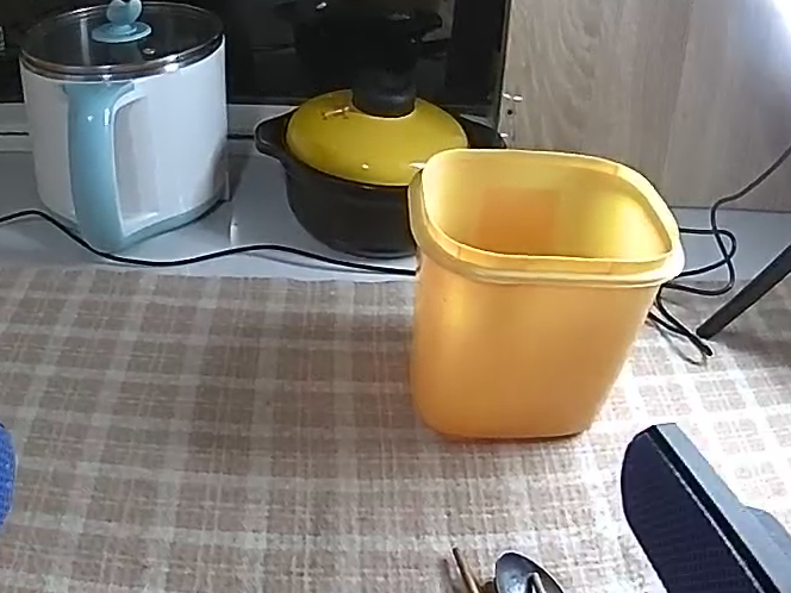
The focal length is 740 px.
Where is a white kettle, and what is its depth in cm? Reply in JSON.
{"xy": [131, 132], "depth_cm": 52.2}
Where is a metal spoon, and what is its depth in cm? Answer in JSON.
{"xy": [530, 591], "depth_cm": 32.5}
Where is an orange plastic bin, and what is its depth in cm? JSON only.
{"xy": [536, 293], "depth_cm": 34.4}
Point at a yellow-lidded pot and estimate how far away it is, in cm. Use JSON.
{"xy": [369, 168], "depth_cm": 52.7}
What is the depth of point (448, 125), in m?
0.579
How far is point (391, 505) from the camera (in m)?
0.378
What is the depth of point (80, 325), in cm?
49.1
